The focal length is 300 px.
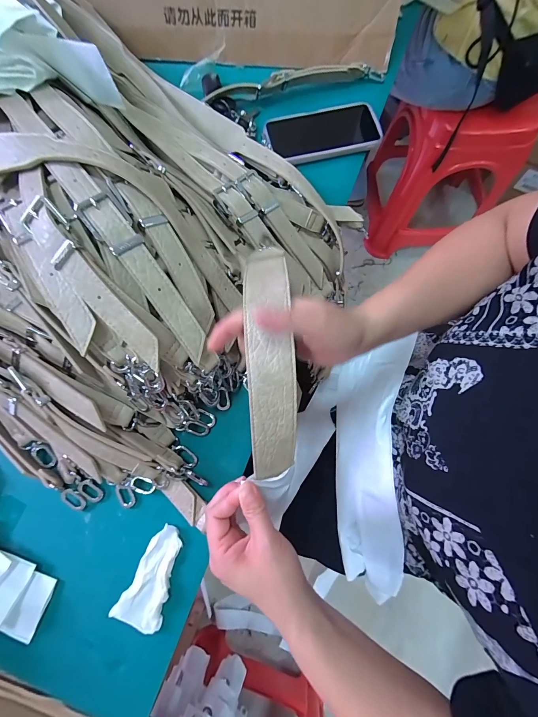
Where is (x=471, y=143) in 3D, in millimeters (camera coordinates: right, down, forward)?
(539, -572, 803)

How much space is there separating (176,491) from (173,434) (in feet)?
0.205

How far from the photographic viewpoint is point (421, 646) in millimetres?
954

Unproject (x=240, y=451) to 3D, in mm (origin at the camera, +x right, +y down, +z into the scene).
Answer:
(-33, 110, 356)

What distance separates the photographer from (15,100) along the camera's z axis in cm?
32.4

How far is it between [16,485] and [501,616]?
1.520ft

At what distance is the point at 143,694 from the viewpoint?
30.1 cm

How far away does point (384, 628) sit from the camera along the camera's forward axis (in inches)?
38.69

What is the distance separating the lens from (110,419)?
0.313 metres

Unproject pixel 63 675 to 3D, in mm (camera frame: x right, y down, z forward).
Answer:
(-208, 321, 306)

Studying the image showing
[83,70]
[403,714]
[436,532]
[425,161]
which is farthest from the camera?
[425,161]

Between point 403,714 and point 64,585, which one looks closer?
point 403,714

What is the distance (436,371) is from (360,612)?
3.695 feet

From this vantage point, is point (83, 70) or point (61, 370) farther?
point (83, 70)

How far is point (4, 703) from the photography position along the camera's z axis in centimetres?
28.9

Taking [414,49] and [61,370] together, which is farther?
[414,49]

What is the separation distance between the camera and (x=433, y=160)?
886 mm

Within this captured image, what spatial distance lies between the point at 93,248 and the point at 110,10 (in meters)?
0.538

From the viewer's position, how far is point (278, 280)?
27.0 centimetres

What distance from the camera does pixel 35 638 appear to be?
0.309 meters

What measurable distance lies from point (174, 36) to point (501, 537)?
31.26 inches

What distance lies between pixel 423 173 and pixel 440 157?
0.100m

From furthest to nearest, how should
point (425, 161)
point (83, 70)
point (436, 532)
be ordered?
point (425, 161) → point (83, 70) → point (436, 532)
